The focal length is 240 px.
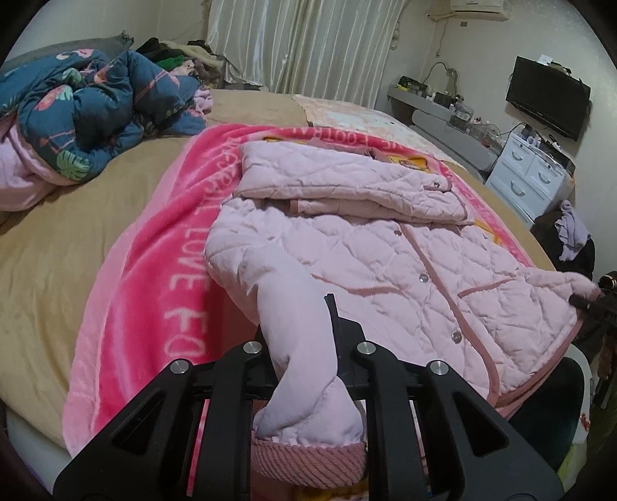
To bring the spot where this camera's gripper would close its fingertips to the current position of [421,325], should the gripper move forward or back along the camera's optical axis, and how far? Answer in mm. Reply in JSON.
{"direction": "forward", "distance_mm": 102}

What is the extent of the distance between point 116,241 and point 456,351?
0.519 meters

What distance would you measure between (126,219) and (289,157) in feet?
1.075

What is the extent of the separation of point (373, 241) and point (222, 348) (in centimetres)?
24.8

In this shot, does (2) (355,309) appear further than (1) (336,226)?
No

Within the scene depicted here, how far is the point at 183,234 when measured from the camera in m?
0.318

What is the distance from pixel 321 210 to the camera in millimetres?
367

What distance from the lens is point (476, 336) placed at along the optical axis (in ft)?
0.762

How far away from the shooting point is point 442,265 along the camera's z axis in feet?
1.084

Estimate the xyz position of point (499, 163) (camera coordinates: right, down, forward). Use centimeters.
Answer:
(141.2, -60.7, 125.2)

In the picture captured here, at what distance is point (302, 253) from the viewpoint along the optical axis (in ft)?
0.961

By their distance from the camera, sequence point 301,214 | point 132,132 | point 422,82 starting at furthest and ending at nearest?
point 422,82 → point 132,132 → point 301,214

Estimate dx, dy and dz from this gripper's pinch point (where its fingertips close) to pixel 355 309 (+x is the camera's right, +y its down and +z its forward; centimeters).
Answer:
(4.9, 3.0, 10.2)

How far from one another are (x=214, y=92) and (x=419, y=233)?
5.098 ft

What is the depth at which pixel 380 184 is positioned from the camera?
0.380 metres

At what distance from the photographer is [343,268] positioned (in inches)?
11.20

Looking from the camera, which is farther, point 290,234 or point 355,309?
point 290,234

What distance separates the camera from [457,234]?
41.1 centimetres

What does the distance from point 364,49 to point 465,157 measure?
1779 millimetres

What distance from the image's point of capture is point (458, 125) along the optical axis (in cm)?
181.9

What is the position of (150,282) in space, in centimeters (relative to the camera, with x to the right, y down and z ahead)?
(-19.1, 4.5, 24.0)

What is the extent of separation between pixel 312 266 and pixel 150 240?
236 mm

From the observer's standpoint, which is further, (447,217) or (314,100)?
(314,100)

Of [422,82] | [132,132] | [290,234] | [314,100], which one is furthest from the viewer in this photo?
[422,82]

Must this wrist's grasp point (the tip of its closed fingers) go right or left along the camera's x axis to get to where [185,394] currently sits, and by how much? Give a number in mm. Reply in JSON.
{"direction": "left", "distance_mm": 36}

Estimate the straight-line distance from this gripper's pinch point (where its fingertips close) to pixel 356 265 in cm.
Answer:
17.3

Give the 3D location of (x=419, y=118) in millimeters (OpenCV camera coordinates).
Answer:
(1169, -1328, 2033)
